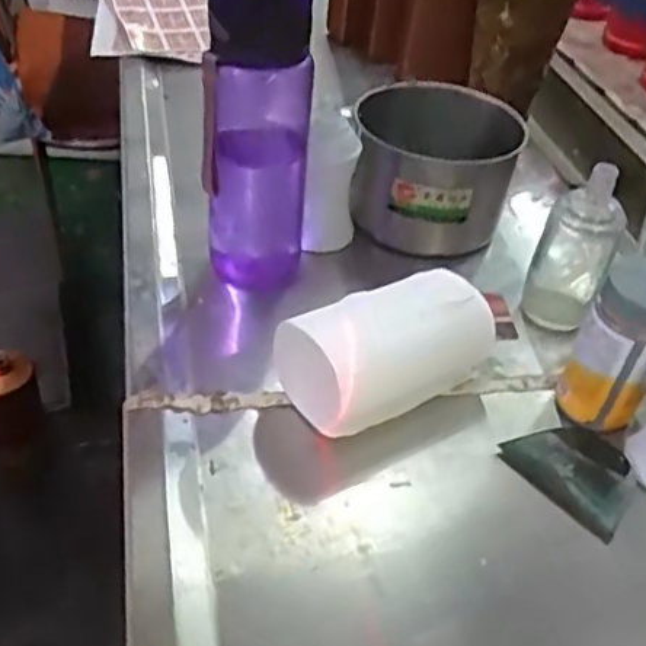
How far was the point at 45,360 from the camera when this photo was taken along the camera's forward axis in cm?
148.4

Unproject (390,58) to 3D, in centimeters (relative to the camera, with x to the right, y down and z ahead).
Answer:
(8.0, -31.2, 97.6)

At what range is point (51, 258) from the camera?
1.41 meters

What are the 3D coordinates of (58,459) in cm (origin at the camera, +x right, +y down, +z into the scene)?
(-39.8, 20.6, 120.6)

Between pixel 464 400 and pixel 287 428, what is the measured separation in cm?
12.4

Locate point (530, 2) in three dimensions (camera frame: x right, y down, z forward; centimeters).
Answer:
(19.2, -29.7, 77.0)

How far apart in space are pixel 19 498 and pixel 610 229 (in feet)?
3.04

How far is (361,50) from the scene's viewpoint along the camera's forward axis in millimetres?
999

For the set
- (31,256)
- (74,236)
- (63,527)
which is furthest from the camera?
(74,236)

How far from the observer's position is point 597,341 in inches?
19.62

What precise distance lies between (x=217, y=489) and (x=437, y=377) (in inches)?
6.27

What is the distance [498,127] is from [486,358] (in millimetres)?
228

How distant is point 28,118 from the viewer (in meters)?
1.26

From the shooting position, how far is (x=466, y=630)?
53.6cm

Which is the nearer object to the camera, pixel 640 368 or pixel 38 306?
pixel 640 368

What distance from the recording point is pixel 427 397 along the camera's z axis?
0.53 m

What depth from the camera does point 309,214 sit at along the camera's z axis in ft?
2.10

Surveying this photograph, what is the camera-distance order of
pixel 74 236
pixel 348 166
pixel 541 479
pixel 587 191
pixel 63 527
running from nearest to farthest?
pixel 541 479 → pixel 587 191 → pixel 348 166 → pixel 63 527 → pixel 74 236

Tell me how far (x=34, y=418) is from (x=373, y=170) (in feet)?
2.82

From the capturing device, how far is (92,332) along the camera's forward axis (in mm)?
1667

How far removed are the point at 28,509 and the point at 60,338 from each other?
398 mm

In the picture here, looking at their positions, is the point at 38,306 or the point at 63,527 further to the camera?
the point at 38,306
